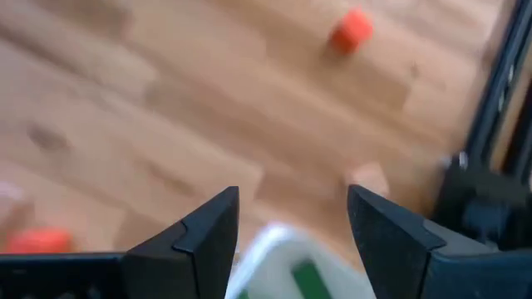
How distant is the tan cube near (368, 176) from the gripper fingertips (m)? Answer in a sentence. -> Right now, the tan cube near (368, 176) is 0.186 m from the gripper tips.
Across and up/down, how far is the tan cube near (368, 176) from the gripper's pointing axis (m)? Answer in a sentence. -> The sideways and vertical offset from the gripper's axis to the tan cube near (368, 176) is 0.088 m to the right and 0.066 m down.
